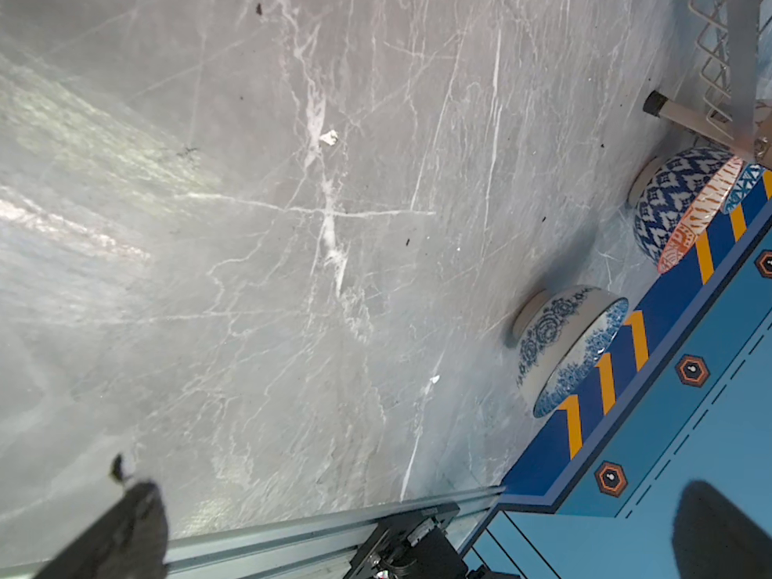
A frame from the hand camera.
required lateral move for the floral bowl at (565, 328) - right
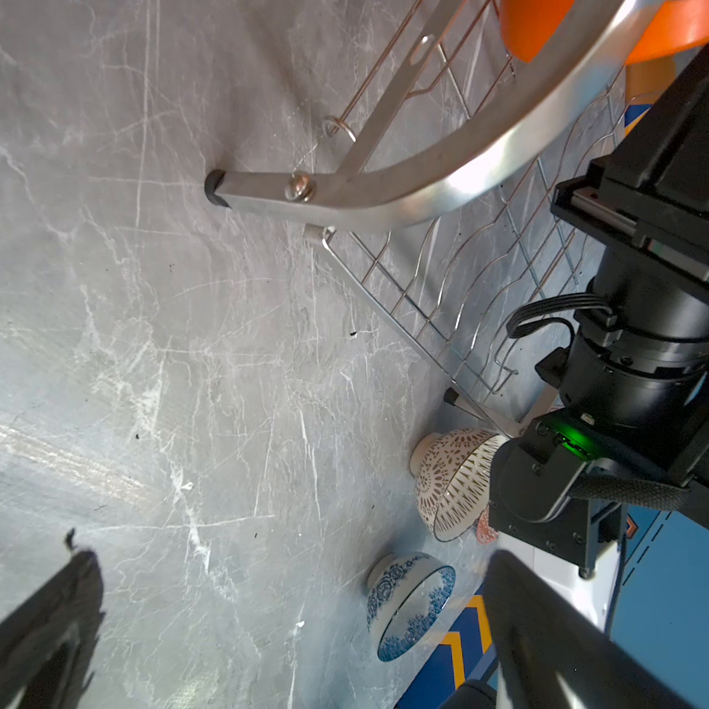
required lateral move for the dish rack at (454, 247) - right
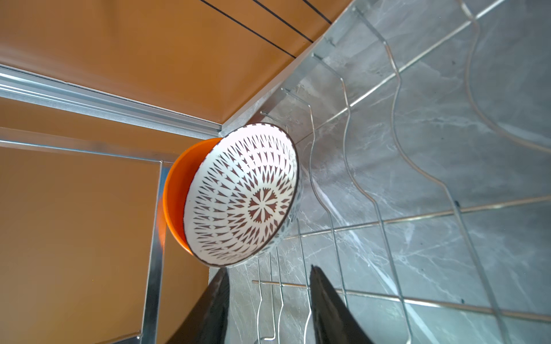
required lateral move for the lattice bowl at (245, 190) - left
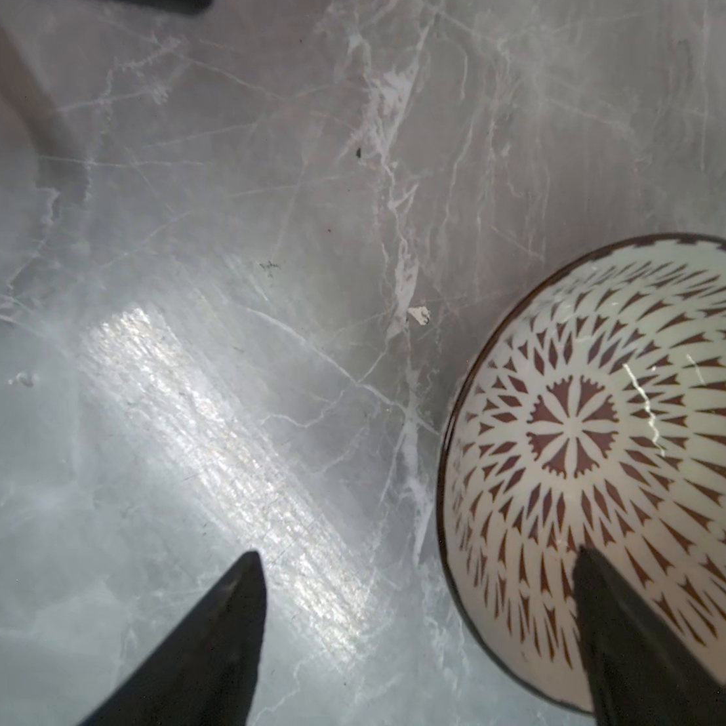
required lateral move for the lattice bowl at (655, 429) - right
